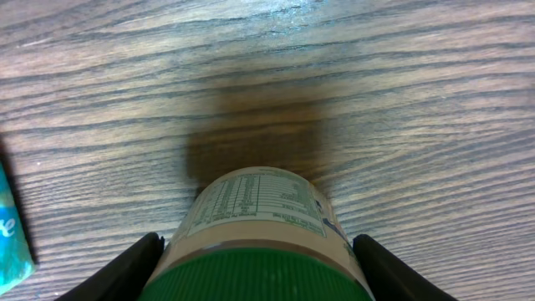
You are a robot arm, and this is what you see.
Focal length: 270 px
A shout from the camera bounces off each object. Which of the green-lidded jar at (259, 247) or the small teal packet at (17, 267) sends its echo back quicker?
Answer: The green-lidded jar.
To crop the small teal packet at (17, 267) out of this picture while leaving the green-lidded jar at (259, 247) in, which edge, right or left, should the crop come from?
Answer: Left.
If the small teal packet at (17, 267) were shoved straight away from the green-lidded jar at (259, 247), which way would it slide in the camera's view, right or left?
Answer: Left.
